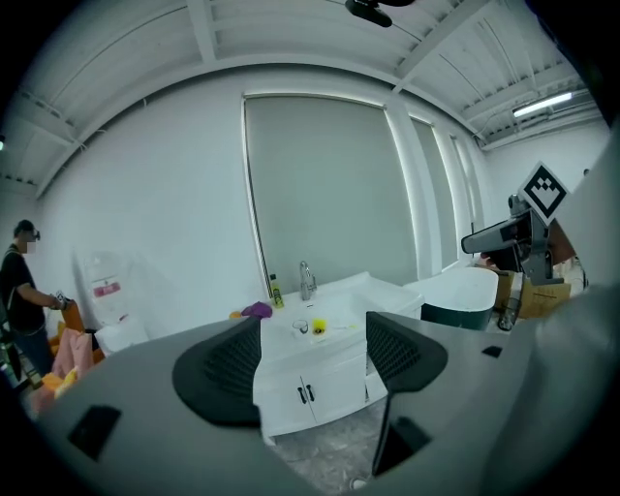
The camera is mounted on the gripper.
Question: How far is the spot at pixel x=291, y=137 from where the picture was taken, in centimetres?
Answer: 105.9 centimetres.

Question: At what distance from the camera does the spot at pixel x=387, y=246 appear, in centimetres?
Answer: 131.1 centimetres.

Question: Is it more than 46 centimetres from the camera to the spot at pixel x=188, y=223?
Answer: Yes.

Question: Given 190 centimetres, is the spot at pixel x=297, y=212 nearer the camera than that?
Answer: Yes.

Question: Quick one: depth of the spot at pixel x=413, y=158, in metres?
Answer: 1.251 metres.

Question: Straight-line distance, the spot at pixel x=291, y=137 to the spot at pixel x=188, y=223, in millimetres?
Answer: 1019 millimetres.

